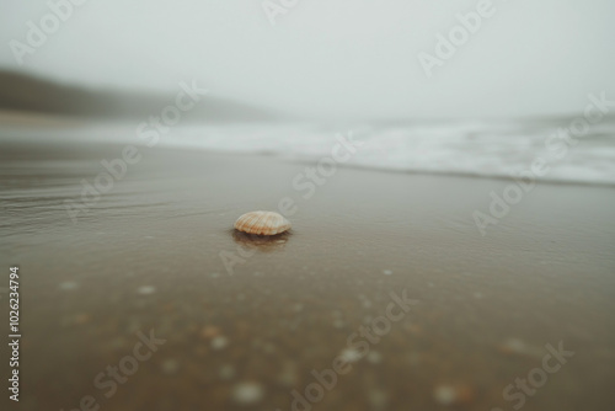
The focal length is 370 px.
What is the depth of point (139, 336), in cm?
16.9
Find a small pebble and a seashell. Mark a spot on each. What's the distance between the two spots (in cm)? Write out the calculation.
Small pebble: pixel (453, 394), depth: about 15.1 cm
Seashell: pixel (262, 223), depth: about 29.0 cm
Offset in the image plane: about 11.5 cm
Depth offset = 29.0 - 15.1 = 13.9 cm
Total distance = sqrt(offset in the image plane^2 + depth offset^2) = sqrt(11.5^2 + 13.9^2) = 18.0 cm
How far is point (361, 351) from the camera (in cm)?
16.7
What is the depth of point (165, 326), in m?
0.175
